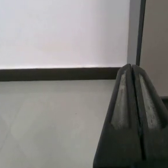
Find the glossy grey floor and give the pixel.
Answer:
[18, 134]

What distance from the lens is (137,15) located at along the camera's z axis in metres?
0.29

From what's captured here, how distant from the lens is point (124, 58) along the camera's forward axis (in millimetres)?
518

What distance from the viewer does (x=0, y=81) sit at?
2.010 feet

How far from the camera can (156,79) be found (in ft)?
1.14

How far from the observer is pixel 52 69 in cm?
56.7

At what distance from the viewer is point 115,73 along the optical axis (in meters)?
0.55
